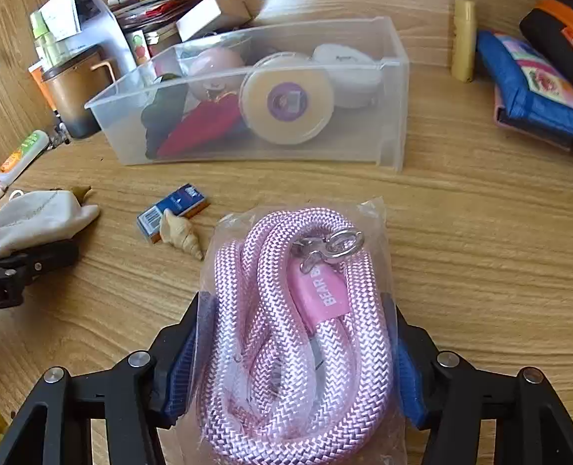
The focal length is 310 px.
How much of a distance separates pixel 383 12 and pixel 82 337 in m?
0.443

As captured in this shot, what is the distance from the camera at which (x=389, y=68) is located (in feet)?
0.475

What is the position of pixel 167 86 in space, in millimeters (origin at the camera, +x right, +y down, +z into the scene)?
(-83, -101, 185)

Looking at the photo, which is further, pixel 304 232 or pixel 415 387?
pixel 304 232

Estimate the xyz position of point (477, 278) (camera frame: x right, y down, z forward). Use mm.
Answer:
(97, 24, 134)

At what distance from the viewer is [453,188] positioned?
17.8cm

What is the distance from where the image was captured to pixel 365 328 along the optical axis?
0.304 ft

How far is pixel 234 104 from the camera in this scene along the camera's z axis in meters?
0.191

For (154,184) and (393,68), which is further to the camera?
(154,184)

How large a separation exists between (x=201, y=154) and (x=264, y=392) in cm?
19.6

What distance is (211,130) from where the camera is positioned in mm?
213

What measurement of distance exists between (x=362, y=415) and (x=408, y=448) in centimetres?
4.3

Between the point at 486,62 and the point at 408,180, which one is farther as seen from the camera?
the point at 486,62

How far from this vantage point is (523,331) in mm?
109

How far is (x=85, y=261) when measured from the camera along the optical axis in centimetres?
18.6

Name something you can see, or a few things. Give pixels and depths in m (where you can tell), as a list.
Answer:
- blue pouch [540, 96]: 0.154 m
- bagged pink rope [276, 280]
- clear bin [391, 101]
- small blue box [176, 207]: 0.196 m

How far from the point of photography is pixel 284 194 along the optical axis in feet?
0.654

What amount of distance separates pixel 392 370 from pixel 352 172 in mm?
147
